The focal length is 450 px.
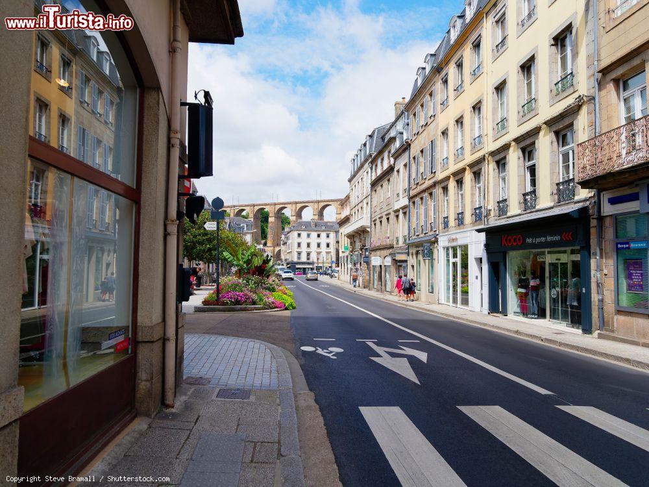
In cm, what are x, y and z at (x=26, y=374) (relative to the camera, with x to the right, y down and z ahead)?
(-192, 84, 293)

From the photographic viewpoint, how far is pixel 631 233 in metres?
11.1

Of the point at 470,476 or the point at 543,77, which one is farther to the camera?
the point at 543,77

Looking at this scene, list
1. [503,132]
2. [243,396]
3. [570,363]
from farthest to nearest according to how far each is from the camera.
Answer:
[503,132] > [570,363] > [243,396]

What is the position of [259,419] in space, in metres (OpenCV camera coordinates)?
(-0.70, 1.90, 4.89)

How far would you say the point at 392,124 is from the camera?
38.5m

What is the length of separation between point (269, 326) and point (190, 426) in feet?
29.2

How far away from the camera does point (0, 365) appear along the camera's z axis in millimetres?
2322

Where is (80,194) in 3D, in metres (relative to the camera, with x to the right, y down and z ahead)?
(-1.96, -0.39, 3.64)

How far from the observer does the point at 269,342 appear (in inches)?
412

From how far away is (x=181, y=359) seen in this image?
236 inches

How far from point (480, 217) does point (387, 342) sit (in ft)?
36.5

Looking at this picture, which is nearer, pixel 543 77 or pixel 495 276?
pixel 543 77

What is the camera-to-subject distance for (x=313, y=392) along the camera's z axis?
6.32 meters

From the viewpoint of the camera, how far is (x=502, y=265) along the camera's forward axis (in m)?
18.0

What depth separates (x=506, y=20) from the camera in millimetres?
18219

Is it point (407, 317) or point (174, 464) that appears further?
point (407, 317)

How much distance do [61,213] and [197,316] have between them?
12.7m

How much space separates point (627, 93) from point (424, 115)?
17561 mm

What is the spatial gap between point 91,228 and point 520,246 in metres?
15.5

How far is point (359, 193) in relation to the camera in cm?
5409

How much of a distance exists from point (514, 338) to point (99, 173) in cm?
1133

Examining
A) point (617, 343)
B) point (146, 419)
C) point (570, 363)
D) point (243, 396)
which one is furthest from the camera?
point (617, 343)
